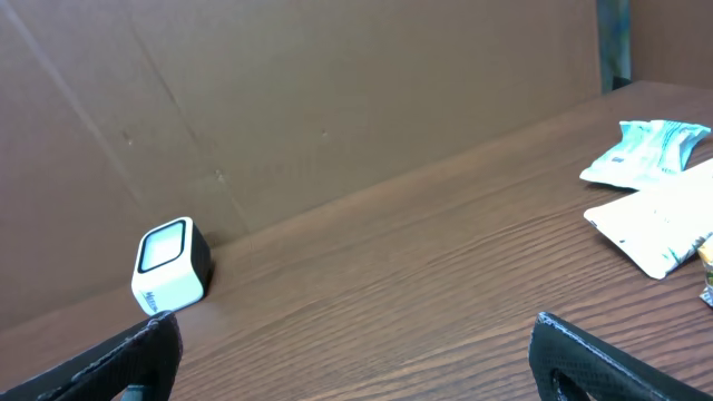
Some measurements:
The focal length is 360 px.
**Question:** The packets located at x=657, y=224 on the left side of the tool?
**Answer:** No.

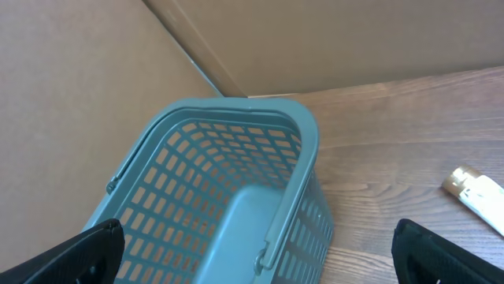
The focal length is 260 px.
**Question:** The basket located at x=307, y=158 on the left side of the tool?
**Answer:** No.

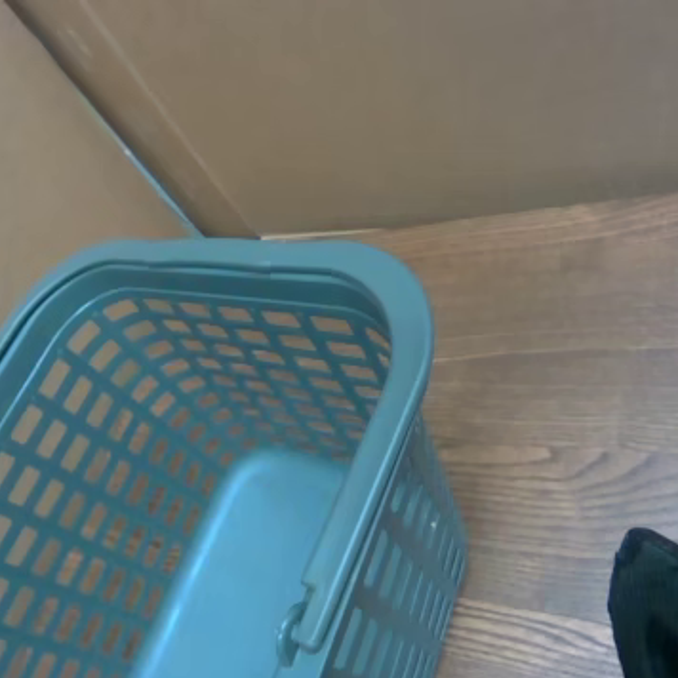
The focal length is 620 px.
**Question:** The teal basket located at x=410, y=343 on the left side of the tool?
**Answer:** No.

